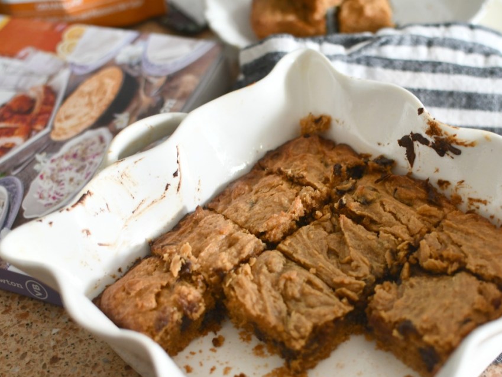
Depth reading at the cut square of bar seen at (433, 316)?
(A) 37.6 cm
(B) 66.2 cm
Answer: A
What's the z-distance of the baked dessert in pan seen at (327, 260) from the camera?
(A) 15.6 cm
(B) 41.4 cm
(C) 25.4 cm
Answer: B
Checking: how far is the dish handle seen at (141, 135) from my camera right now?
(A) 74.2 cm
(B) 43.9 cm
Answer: B
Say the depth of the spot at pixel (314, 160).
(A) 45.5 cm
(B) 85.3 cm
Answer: A
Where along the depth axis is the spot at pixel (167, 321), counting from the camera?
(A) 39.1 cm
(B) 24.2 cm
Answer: A
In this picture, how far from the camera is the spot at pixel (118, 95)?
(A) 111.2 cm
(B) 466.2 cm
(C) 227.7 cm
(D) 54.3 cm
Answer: D
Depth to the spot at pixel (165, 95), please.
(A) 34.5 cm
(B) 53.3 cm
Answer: B
